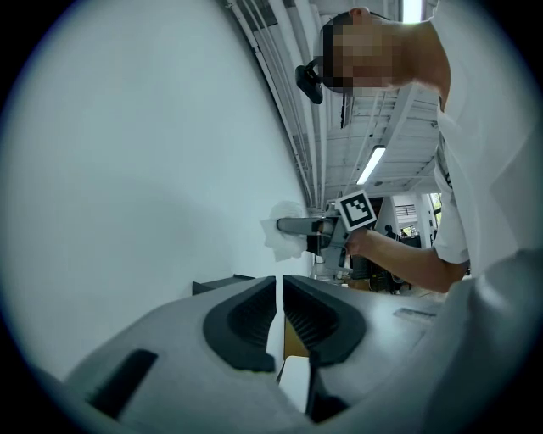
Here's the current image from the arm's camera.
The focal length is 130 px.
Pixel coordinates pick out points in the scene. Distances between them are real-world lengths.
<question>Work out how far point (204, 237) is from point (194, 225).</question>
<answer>0.048 meters</answer>
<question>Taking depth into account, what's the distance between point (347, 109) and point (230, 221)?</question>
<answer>1.996 meters</answer>
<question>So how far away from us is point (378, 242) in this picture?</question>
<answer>0.216 meters</answer>
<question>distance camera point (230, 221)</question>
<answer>0.436 meters</answer>
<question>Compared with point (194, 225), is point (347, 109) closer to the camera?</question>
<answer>nope</answer>
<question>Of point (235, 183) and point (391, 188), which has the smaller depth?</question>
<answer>point (235, 183)</answer>
